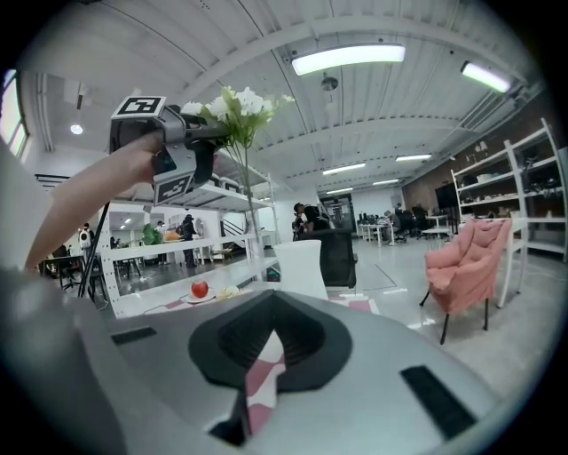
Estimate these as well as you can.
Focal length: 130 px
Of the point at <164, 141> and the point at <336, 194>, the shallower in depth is the point at <164, 141>.
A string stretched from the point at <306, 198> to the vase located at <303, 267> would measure 524 cm.
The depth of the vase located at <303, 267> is 19 cm.
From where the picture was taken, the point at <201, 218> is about 426 cm away.
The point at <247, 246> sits 237 cm from the camera.
